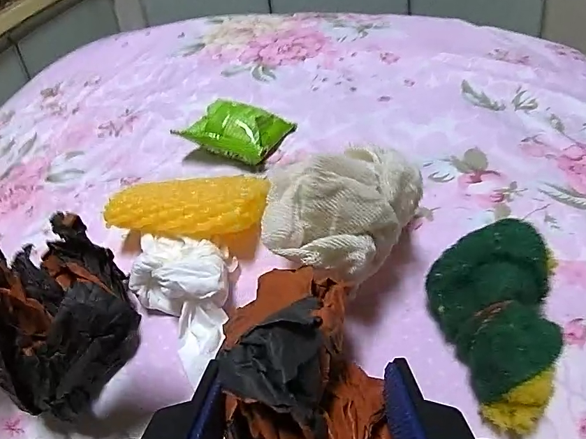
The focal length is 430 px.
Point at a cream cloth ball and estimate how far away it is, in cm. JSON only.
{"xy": [347, 207], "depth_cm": 14.8}
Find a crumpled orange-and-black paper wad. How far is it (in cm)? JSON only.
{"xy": [312, 423], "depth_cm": 9.5}
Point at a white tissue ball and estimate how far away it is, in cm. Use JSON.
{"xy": [179, 277], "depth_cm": 16.6}
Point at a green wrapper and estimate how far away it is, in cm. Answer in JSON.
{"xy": [235, 134], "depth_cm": 23.8}
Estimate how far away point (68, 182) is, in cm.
26.3
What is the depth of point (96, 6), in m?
0.880
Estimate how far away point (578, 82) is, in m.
0.301
